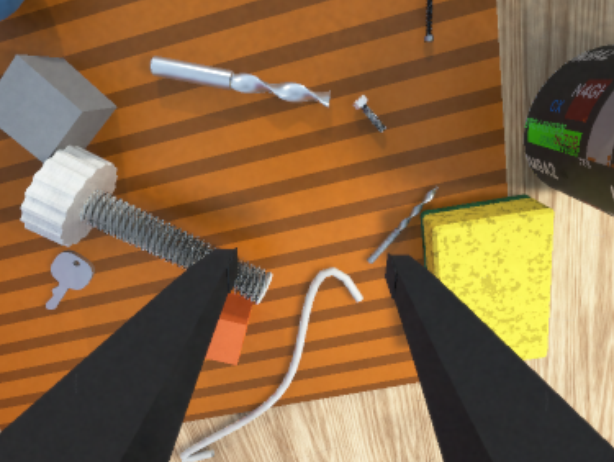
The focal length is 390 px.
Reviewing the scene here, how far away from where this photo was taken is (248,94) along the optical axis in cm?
20.5

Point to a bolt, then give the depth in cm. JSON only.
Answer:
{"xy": [369, 113], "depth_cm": 20.2}

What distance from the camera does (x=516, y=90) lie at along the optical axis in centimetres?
20.2

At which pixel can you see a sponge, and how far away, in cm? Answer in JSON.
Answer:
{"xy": [496, 264], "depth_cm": 20.4}

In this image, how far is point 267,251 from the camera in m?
0.236

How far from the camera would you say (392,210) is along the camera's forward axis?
22.5 centimetres

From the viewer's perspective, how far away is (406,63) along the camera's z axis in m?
0.197

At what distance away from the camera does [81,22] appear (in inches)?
7.68

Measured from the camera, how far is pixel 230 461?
303 mm

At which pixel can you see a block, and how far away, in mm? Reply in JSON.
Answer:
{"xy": [230, 330], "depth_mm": 222}

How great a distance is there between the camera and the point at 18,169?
22.2 cm
